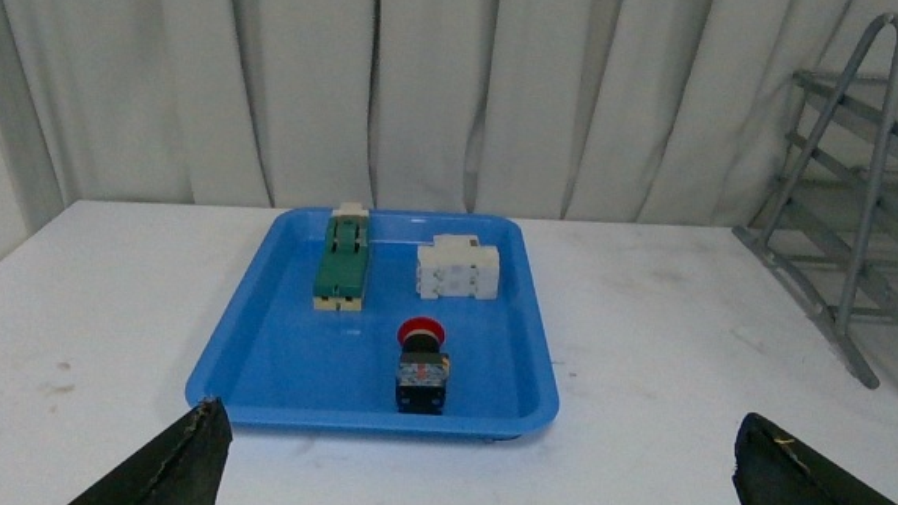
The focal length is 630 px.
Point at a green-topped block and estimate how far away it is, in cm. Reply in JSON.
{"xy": [341, 257], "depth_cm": 60.9}
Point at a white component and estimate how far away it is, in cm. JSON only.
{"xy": [459, 268], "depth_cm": 58.5}
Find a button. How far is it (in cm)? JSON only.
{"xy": [424, 359], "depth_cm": 46.5}
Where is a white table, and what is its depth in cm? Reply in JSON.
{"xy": [668, 406], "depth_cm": 48.7}
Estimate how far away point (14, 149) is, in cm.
67.1
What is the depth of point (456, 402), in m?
0.483
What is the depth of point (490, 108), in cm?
66.4
